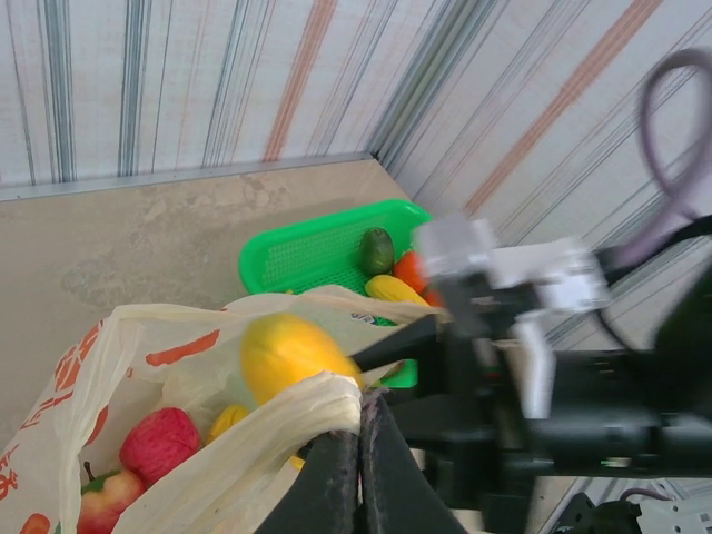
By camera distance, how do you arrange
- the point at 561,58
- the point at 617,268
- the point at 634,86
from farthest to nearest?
the point at 561,58
the point at 634,86
the point at 617,268

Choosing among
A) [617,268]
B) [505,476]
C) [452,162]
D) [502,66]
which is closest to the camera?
[617,268]

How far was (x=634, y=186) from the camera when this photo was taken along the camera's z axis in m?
0.69

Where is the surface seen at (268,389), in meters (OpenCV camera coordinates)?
(-0.033, 0.051, 0.175)

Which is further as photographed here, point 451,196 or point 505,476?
point 451,196

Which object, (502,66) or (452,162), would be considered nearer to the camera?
(502,66)

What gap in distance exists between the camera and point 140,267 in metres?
0.57

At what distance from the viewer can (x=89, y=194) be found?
60.6 centimetres

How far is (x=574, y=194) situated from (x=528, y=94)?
196mm

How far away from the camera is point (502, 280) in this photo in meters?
0.15

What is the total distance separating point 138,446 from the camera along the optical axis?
0.39m

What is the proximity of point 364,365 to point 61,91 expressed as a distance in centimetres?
54.7

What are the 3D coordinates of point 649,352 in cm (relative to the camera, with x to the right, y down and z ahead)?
(12.6, 3.7, 18.2)

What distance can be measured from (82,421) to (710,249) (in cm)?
78.8

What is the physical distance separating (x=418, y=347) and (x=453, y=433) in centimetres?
5.2

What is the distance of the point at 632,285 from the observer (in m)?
0.72

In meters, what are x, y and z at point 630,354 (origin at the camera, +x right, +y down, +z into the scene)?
(0.126, 0.041, 0.194)

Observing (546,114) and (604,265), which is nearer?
(604,265)

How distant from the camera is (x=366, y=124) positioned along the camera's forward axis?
0.94 m

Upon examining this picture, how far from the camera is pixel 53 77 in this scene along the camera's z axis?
20.10 inches

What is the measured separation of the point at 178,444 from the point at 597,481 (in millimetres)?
631

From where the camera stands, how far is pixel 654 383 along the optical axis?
0.592 ft

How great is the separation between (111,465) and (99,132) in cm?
43.7
